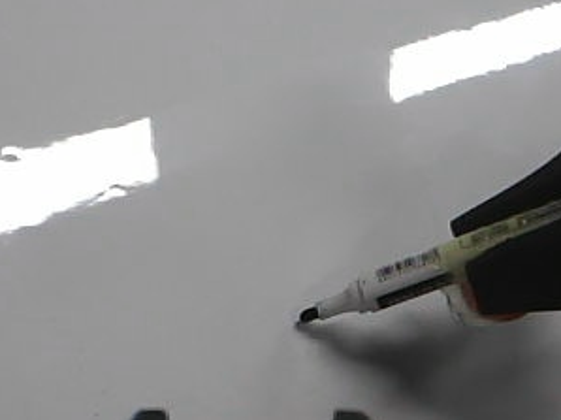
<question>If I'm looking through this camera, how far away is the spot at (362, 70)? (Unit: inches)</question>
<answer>16.7 inches</answer>
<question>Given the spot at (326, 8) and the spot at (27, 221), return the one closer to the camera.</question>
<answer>the spot at (27, 221)</answer>
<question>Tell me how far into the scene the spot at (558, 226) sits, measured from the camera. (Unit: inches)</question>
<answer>12.3 inches</answer>
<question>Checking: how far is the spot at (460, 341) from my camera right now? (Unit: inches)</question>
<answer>15.1 inches</answer>
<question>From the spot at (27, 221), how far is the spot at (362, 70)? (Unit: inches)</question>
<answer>7.1 inches</answer>
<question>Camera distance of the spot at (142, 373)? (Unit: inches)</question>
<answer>12.0 inches</answer>
